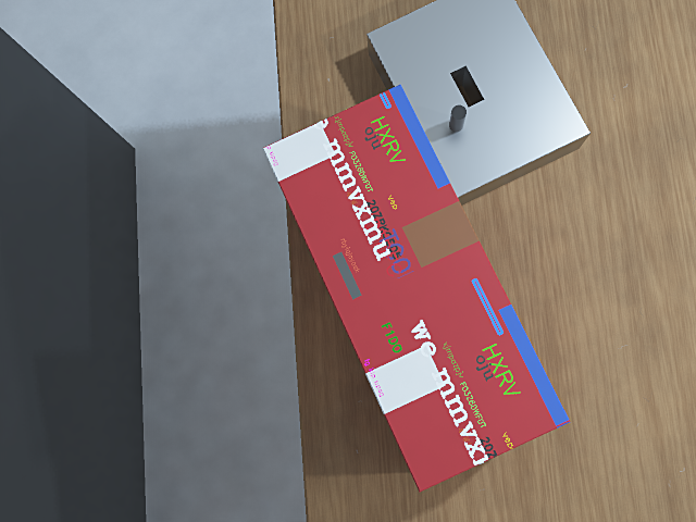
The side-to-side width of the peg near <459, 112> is 1.2 centimetres.
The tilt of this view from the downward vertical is 10 degrees.
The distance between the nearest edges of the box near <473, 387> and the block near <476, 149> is 0.8 centimetres.
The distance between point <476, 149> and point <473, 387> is 20.1 centimetres.
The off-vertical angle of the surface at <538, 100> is 90 degrees.
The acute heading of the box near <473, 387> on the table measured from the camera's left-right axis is 65 degrees.
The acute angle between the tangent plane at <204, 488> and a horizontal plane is 0 degrees.
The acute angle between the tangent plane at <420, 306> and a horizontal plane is 0 degrees.
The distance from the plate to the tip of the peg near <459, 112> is 2.8 centimetres.
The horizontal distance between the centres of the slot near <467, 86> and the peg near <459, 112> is 3.3 centimetres.
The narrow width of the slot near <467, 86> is 1.4 centimetres.
